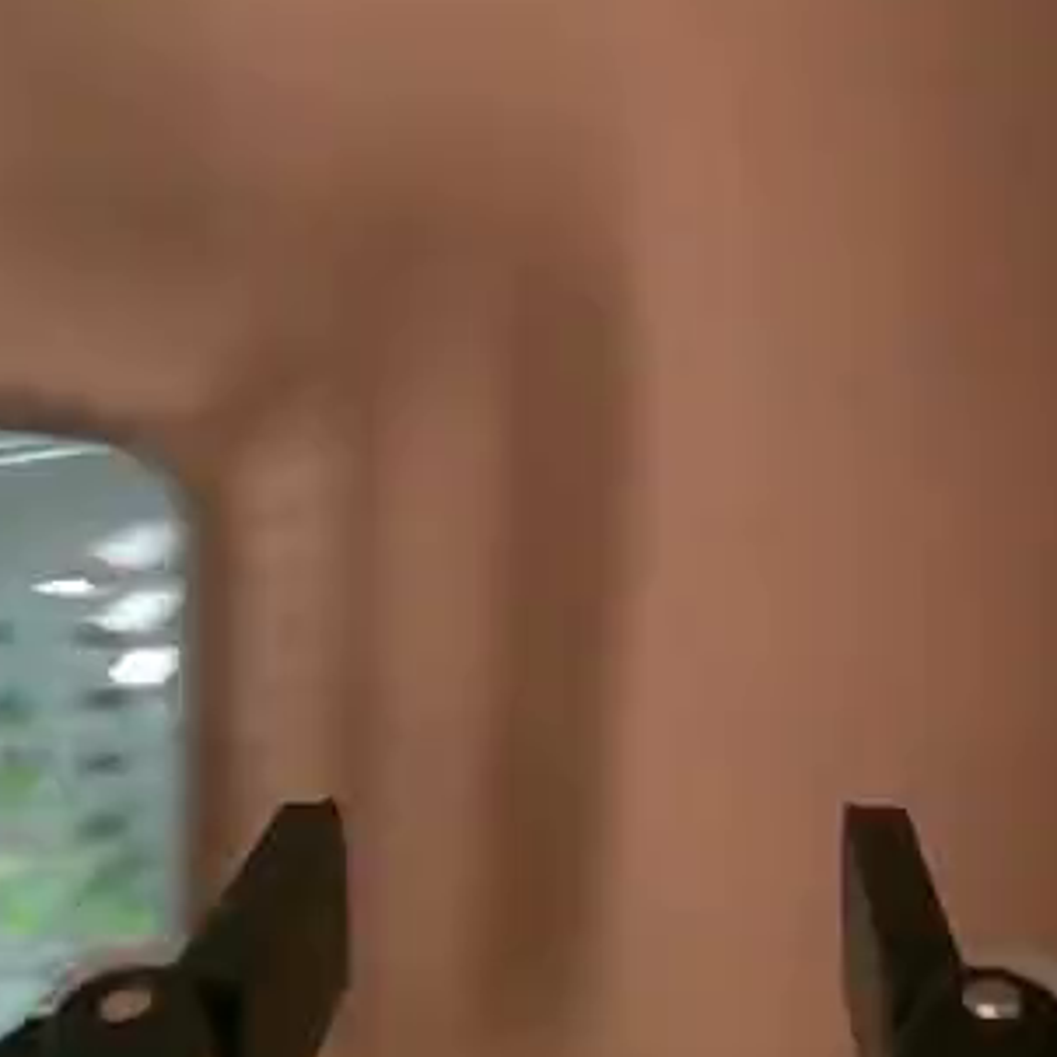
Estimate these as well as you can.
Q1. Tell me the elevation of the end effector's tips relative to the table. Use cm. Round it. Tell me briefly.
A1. I'd estimate 26 cm.

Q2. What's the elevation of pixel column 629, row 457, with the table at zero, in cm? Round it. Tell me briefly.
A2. Its height is 0 cm.

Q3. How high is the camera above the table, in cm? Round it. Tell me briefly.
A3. The camera is at 40 cm.

